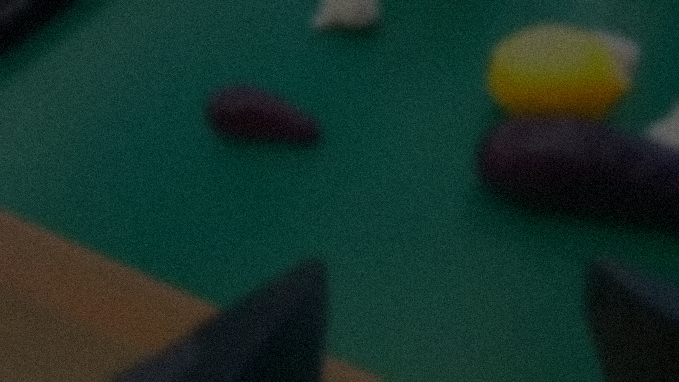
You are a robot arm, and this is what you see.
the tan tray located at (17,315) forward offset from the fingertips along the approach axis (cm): 11.7
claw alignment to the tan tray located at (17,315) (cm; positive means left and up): +17.2, -7.7
